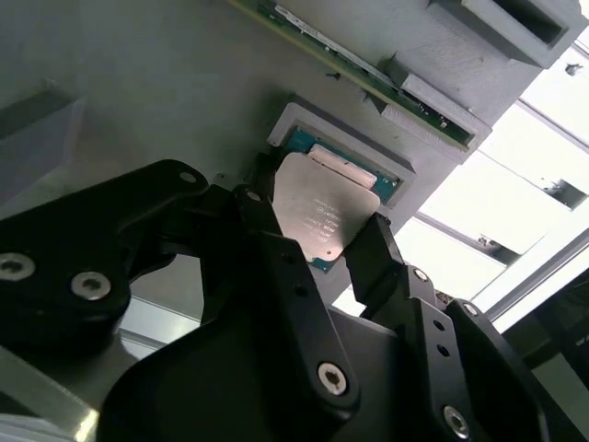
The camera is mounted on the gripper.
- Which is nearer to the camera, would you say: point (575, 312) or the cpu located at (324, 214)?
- The nearer one is the cpu located at (324, 214).
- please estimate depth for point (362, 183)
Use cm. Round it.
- I'd say 14 cm.
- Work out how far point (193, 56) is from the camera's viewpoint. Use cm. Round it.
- Its depth is about 13 cm.
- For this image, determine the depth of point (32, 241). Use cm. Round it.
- About 6 cm.
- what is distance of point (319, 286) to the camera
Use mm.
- Roughly 182 mm from the viewpoint.
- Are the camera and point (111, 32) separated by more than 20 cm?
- No.
